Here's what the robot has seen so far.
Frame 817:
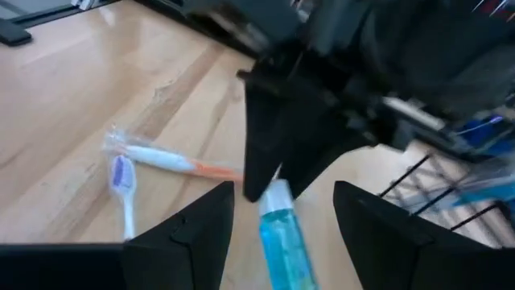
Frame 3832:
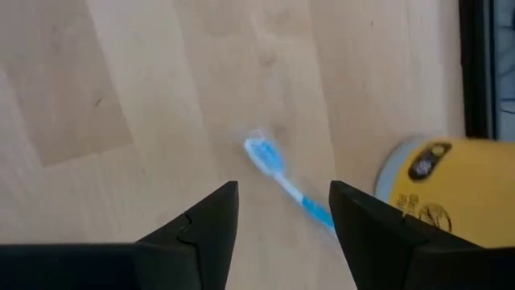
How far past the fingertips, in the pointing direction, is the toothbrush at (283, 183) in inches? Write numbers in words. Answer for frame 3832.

three inches

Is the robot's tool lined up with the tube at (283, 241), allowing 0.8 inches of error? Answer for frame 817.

no

